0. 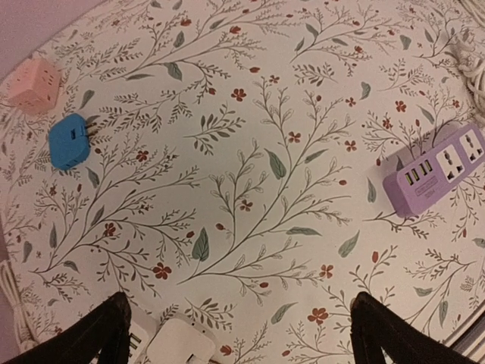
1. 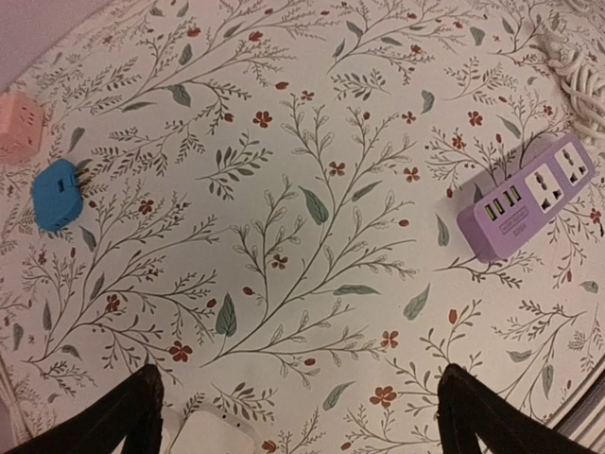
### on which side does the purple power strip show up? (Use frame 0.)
Right.

